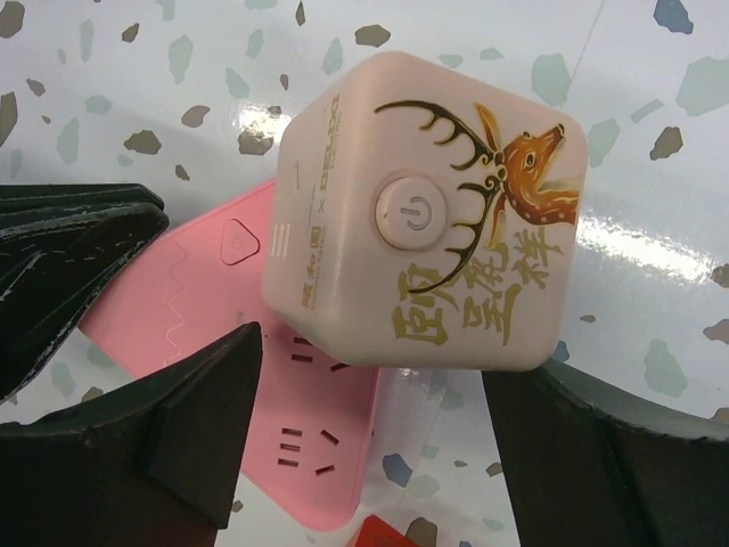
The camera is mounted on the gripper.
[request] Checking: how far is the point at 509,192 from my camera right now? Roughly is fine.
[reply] 8cm from the camera.
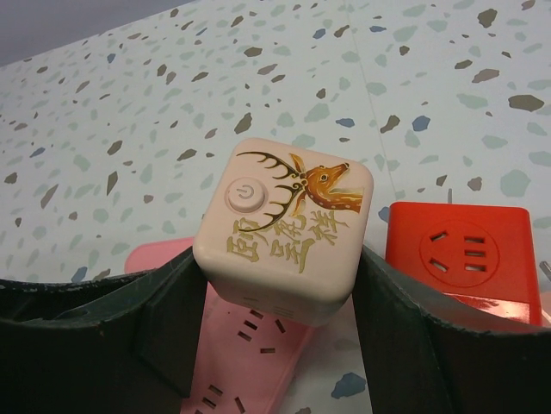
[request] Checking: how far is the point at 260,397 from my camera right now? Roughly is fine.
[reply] 16cm from the camera.
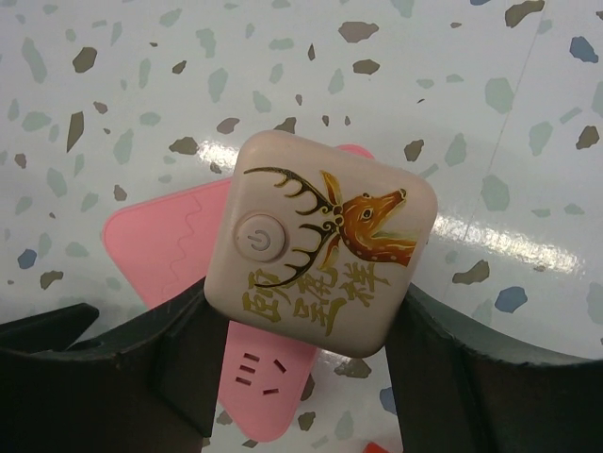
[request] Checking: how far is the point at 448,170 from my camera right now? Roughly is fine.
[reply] 19cm from the camera.
